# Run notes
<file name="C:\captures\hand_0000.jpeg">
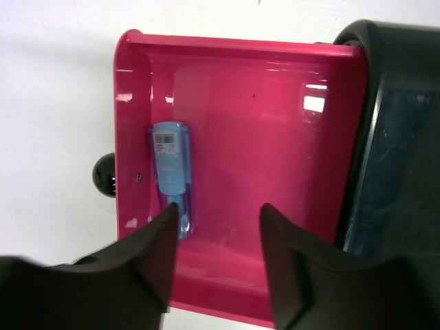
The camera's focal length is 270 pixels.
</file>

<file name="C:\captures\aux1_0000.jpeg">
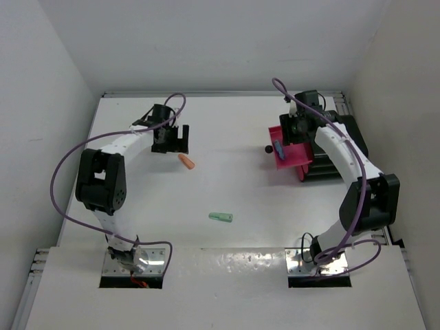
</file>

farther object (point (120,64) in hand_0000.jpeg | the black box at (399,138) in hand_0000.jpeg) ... point (120,64) in hand_0000.jpeg
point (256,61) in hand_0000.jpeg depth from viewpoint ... 0.158 m
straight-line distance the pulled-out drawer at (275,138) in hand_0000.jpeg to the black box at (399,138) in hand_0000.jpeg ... 0.071 m
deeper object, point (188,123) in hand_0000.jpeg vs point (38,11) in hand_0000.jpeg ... point (38,11) in hand_0000.jpeg
